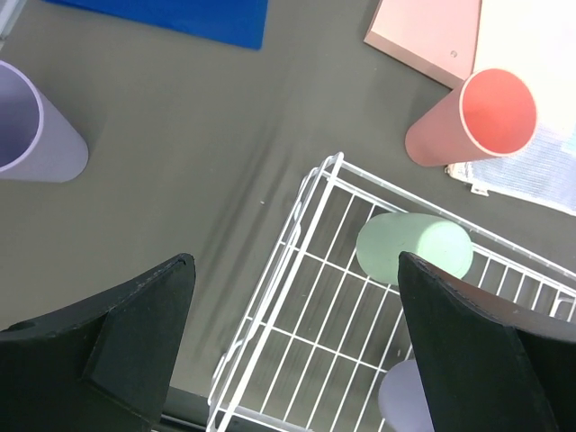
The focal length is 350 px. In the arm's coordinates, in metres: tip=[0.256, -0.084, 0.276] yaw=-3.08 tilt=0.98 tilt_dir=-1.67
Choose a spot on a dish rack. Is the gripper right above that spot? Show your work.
Dish rack: at (320, 335)
Spot straight below the gripper: (244, 252)
Error right in the image ≈ 0.089 m
Error up in the image ≈ -0.098 m
Image right, in the arm's axes = (cos(yaw), sin(yaw)) = (cos(-3.08), sin(-3.08)) = (-0.998, -0.062)
Image up, in the arm's axes = (-sin(yaw), cos(yaw)) = (0.062, -0.998)
Move = error right × image right + error up × image up = 0.089 × (-0.998, -0.062) + (-0.098) × (0.062, -0.998) = (-0.095, 0.092) m
Target = tip + move = (0.256, -0.084) + (-0.095, 0.092) = (0.161, 0.008) m
Length of the move = √((-0.095)² + 0.092²) = 0.132 m
Lined up (within 0.02 m)? 0.132 ≥ 0.02, so no
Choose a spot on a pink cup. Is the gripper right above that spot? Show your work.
Pink cup: at (484, 121)
Spot straight below the gripper: (244, 252)
Error right in the image ≈ 0.253 m
Error up in the image ≈ 0.144 m
Image right, in the arm's axes = (cos(yaw), sin(yaw)) = (cos(-3.08), sin(-3.08)) = (-0.998, -0.062)
Image up, in the arm's axes = (-sin(yaw), cos(yaw)) = (0.062, -0.998)
Move = error right × image right + error up × image up = 0.253 × (-0.998, -0.062) + 0.144 × (0.062, -0.998) = (-0.244, -0.159) m
Target = tip + move = (0.256, -0.084) + (-0.244, -0.159) = (0.012, -0.243) m
Length of the move = √((-0.244)² + (-0.159)²) = 0.291 m
Lined up (within 0.02 m)? 0.291 ≥ 0.02, so no
